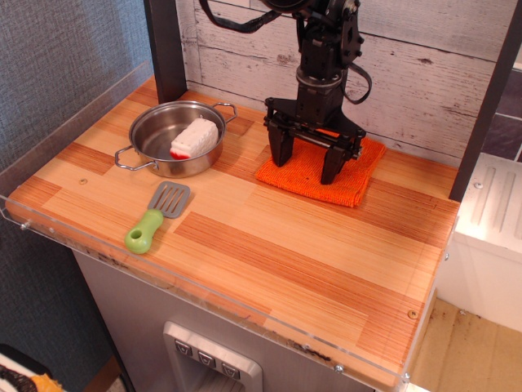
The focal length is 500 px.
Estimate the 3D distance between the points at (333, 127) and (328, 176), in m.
0.052
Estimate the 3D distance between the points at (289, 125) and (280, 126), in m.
0.009
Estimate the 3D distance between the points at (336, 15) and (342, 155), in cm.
13.5
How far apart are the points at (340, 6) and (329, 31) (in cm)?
1.9
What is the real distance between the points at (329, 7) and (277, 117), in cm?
14.3
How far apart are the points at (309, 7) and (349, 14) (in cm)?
7.1
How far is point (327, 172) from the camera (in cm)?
47.8
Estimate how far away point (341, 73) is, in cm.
43.4
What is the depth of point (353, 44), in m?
0.410
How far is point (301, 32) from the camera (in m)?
0.413
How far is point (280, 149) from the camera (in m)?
0.494
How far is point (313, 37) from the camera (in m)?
0.408
